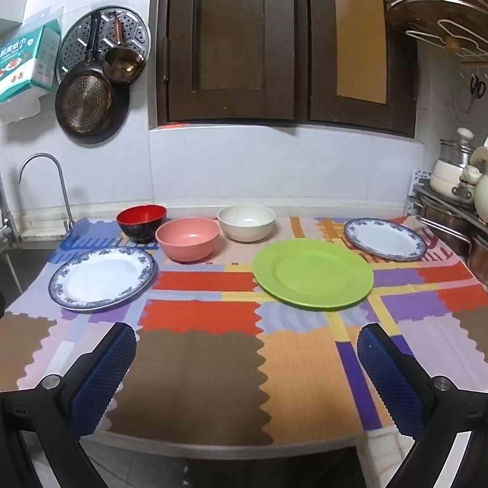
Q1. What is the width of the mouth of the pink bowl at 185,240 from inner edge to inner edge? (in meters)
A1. 0.116m

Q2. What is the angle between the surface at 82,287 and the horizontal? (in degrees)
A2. 1 deg

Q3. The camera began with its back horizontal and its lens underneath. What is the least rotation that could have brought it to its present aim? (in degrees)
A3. 63 deg

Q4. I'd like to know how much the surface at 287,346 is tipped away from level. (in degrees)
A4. 0 deg

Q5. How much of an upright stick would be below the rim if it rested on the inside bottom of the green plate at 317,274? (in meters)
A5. 0.015m

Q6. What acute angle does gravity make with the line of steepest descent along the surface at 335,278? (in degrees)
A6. 84 deg

